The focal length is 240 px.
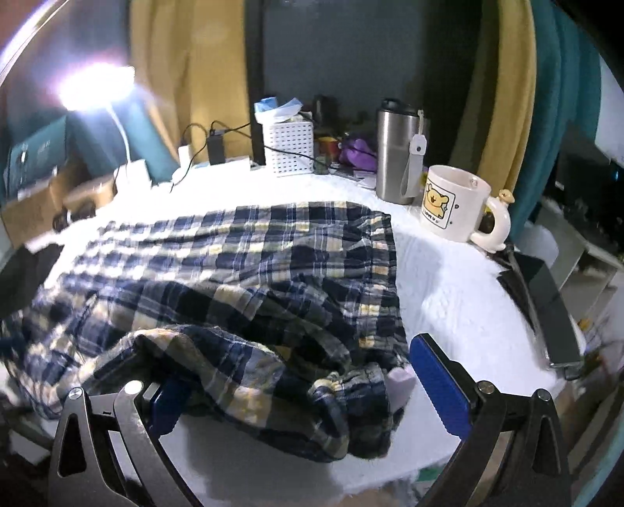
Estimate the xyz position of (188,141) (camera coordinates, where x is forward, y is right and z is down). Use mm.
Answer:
(481, -302, -313)

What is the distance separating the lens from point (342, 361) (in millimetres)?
136

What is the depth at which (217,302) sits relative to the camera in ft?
0.469

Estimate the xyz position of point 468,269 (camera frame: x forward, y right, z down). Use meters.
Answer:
(0.247, 0.193, 0.002)

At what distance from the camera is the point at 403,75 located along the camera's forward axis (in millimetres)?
445

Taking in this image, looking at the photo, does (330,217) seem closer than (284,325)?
No

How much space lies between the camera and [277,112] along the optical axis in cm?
38.4

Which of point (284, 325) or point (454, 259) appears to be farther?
point (454, 259)

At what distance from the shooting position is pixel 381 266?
8.67 inches

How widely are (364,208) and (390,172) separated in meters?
0.110

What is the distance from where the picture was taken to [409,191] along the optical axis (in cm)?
33.5

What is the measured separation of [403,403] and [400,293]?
0.114 meters

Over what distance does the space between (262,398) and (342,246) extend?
16.0 cm

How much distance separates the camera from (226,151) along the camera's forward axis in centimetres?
51.0

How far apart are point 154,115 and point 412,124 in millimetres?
512

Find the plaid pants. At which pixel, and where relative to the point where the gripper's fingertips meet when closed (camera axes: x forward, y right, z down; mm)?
(242, 273), offset (74, -60, -31)

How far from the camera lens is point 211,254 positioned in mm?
256

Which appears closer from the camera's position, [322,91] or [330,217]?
[330,217]

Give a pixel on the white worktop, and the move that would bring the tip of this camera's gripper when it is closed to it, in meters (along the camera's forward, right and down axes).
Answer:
[460,296], offset (0.087, 0.157, -0.005)
